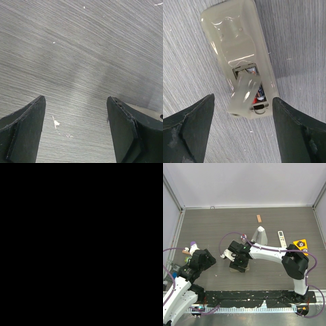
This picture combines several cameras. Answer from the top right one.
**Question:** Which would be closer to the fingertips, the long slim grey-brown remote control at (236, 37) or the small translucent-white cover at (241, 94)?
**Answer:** small translucent-white cover

